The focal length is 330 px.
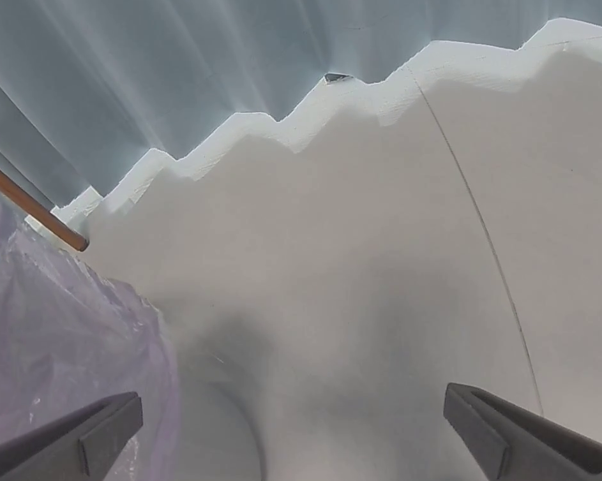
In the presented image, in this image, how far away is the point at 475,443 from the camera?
0.08 meters

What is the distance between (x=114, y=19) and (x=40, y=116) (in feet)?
0.73

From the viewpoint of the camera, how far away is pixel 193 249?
426 mm

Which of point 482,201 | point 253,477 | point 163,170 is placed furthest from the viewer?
point 163,170

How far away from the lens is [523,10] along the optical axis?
1.135 ft

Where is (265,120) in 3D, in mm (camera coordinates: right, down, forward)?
(-61, -209, 551)

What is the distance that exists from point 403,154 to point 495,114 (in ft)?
0.43

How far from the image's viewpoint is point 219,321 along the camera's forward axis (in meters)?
0.34

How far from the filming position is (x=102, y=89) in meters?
0.52

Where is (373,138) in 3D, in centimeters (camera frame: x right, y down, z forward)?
(9.6, -13.6, 42.4)

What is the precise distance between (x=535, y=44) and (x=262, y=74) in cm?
43.1

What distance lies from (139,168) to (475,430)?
695mm

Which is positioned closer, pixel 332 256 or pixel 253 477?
pixel 253 477

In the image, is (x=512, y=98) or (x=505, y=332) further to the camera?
(x=512, y=98)

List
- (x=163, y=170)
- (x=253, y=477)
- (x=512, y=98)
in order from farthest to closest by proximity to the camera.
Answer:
(x=163, y=170) > (x=512, y=98) > (x=253, y=477)

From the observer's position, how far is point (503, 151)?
330 millimetres

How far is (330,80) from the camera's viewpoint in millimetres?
556

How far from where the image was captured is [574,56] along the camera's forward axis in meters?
0.36

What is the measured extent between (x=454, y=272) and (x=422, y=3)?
0.40 m

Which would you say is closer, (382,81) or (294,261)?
(294,261)

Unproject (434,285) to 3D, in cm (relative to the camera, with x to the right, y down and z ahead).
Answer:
(11.8, 4.0, 27.9)

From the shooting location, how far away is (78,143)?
0.52m

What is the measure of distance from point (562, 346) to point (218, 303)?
0.33 metres
